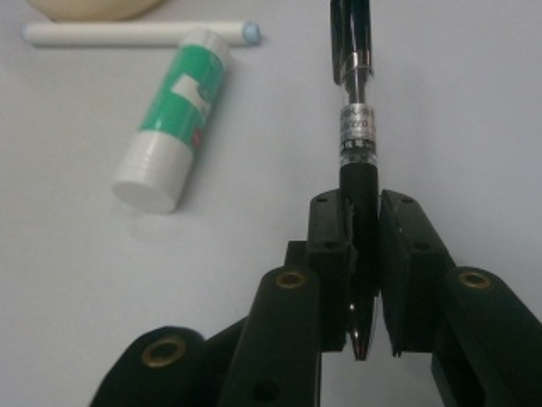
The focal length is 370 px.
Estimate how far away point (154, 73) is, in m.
0.208
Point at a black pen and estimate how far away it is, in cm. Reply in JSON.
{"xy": [351, 141], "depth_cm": 11.0}
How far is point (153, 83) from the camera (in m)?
0.204
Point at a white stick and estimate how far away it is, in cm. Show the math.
Pixel: (46, 34)
Edges: (22, 34), (259, 34)
Size in pixels = 259 - 22 = 237 px
Actual size ≈ 14.5 cm
Distance = focal length * actual size / size in pixels = 370 * 14.5 / 237 = 22.6 cm
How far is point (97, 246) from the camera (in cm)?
15.4
